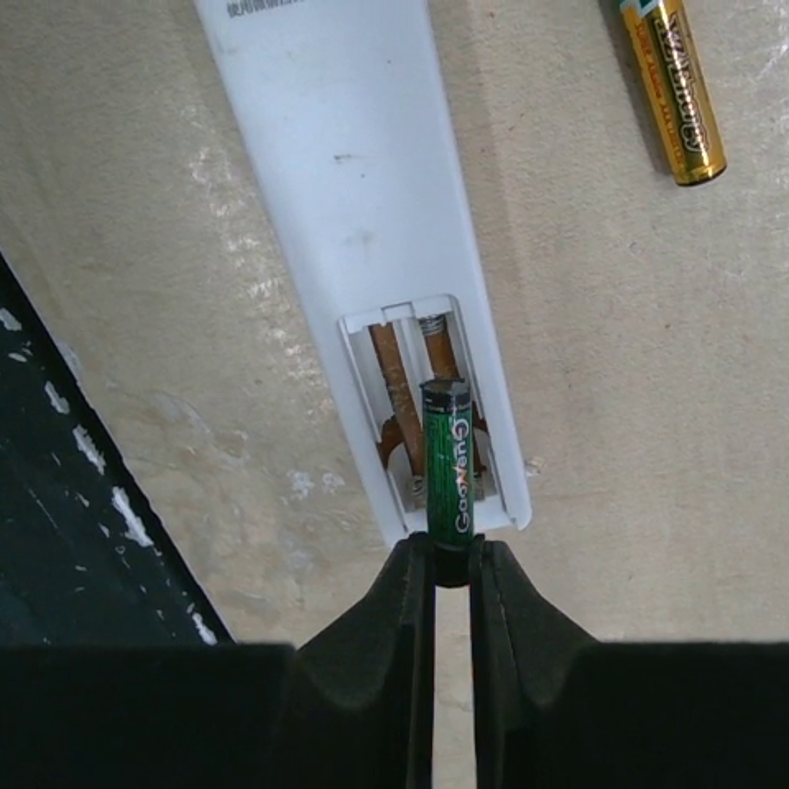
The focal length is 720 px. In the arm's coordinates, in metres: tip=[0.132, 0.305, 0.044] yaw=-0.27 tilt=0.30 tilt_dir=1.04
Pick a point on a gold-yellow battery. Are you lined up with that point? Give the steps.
Gold-yellow battery: pixel (696, 138)
Going straight down, the gripper lands at: (446, 443)
Error right in the image ≈ 0.047 m
Error up in the image ≈ 0.073 m
Image right, in the arm's axes = (cos(yaw), sin(yaw)) = (cos(-0.27), sin(-0.27)) = (0.964, -0.267)
Image up, in the arm's axes = (-sin(yaw), cos(yaw)) = (0.267, 0.964)
Move = error right × image right + error up × image up = 0.047 × (0.964, -0.267) + 0.073 × (0.267, 0.964) = (0.065, 0.058) m
Target = tip + move = (0.132, 0.305) + (0.065, 0.058) = (0.197, 0.363) m
Length of the move = √(0.065² + 0.058²) = 0.087 m
Lined up (within 0.02 m)? 0.087 ≥ 0.02, so no
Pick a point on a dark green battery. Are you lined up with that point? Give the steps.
Dark green battery: pixel (449, 439)
Going straight down, the gripper lands at: (446, 443)
Error right in the image ≈ -0.002 m
Error up in the image ≈ 0.021 m
Image right, in the arm's axes = (cos(yaw), sin(yaw)) = (cos(-0.27), sin(-0.27)) = (0.964, -0.267)
Image up, in the arm's axes = (-sin(yaw), cos(yaw)) = (0.267, 0.964)
Move = error right × image right + error up × image up = -0.002 × (0.964, -0.267) + 0.021 × (0.267, 0.964) = (0.004, 0.021) m
Target = tip + move = (0.132, 0.305) + (0.004, 0.021) = (0.136, 0.326) m
Length of the move = √(0.004² + 0.021²) = 0.021 m
Lined up (within 0.02 m)? 0.021 ≥ 0.02, so no
